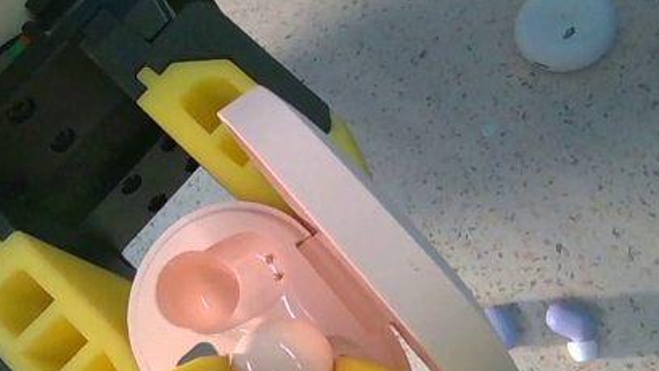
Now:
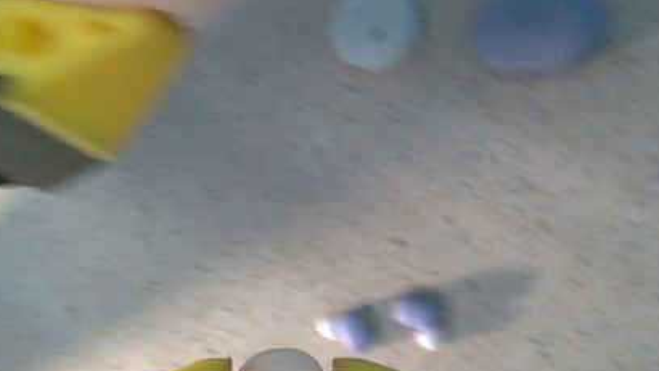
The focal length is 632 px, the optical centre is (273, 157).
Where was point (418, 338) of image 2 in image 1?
[569, 347]
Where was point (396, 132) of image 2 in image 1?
[569, 135]
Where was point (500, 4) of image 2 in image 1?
out of view
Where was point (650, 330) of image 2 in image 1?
out of view
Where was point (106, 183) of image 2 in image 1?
hidden
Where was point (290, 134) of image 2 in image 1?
[453, 120]
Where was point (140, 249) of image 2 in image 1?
hidden
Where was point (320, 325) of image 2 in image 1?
hidden
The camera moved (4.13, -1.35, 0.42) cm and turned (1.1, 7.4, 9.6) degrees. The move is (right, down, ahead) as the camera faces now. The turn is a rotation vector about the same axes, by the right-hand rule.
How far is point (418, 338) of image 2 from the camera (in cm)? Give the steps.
Same point in image 1: (569, 347)
Lens distortion: small
Without the rotation = (569, 347) rotated by (-1.1, -7.4, -9.6) degrees = (503, 307)
Disparity in x = 503 - 418 = 85 px
Pixels from centre = 503 - 273 = 230 px
Depth = (focal length * move right - pixels from centre * move ahead) / disparity = (632 * 4.13 - 230 * 0.42) / 85 = (2610.16 - 96.6) / 85 = 2513.56 / 85 = 29.6 cm
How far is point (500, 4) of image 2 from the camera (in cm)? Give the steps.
Same point in image 1: out of view, so can't triangulate
Depth by eye ≈ 30.8 cm
